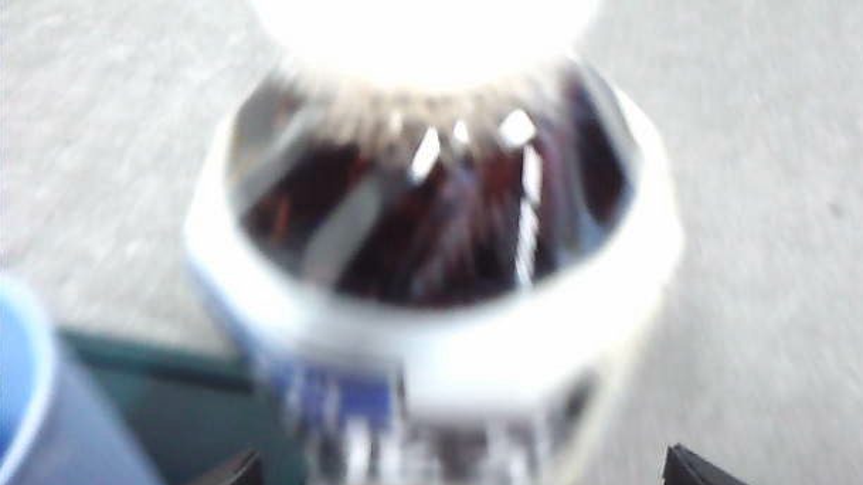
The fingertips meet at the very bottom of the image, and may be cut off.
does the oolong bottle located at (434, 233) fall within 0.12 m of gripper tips Yes.
